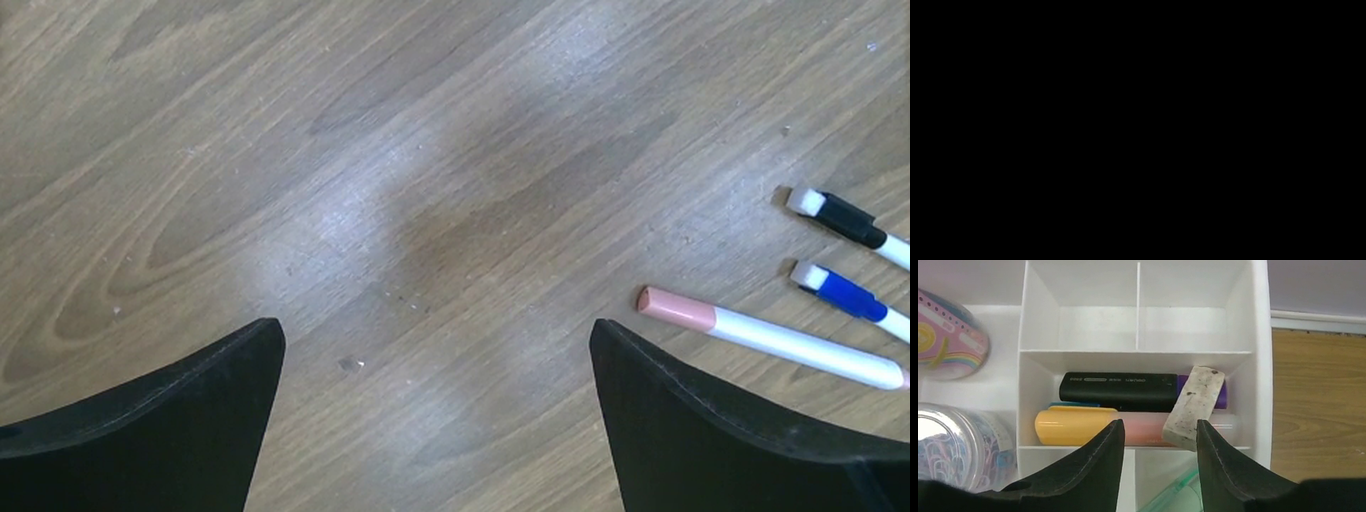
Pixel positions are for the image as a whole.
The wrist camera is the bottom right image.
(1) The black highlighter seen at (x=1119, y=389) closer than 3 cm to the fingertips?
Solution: no
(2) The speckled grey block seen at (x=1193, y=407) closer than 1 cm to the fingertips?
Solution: no
